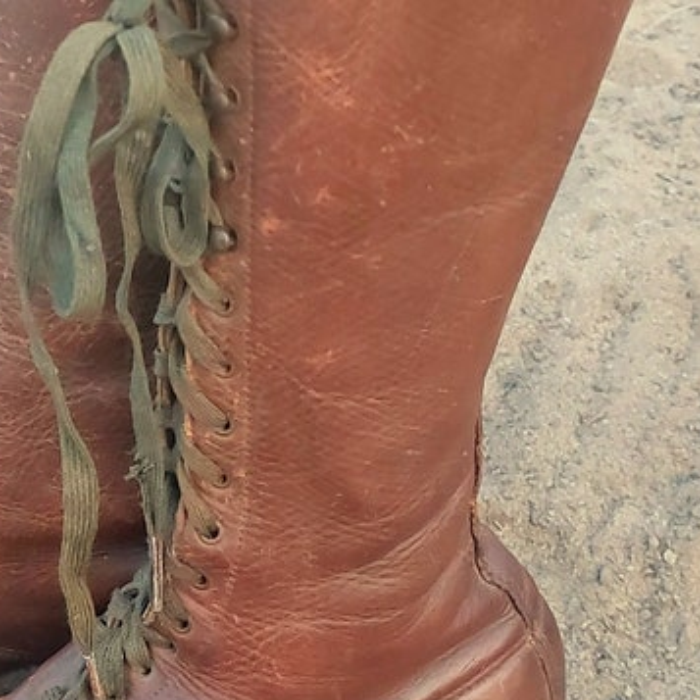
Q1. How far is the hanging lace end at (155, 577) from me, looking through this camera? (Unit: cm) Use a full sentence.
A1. The range from the camera to the hanging lace end at (155, 577) is 66.3cm.

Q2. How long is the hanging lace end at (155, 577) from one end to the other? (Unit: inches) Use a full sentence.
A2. The span of the hanging lace end at (155, 577) along its longest direction is 1.0in.

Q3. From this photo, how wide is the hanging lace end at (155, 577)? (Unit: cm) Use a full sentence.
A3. Width-wise, the hanging lace end at (155, 577) comes in at 0.4cm.

